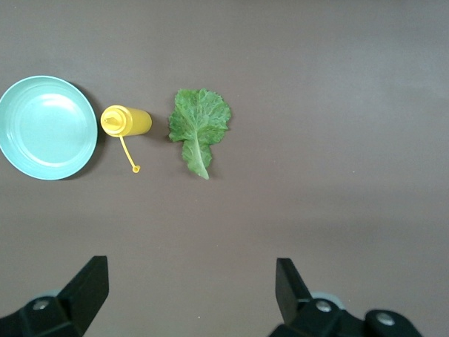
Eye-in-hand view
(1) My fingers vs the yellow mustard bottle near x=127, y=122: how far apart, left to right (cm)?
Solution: I'd say 11 cm to the left.
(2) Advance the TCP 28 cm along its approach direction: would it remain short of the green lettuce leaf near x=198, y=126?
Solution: yes
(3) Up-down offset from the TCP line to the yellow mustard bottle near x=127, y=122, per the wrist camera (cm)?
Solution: 9 cm up.
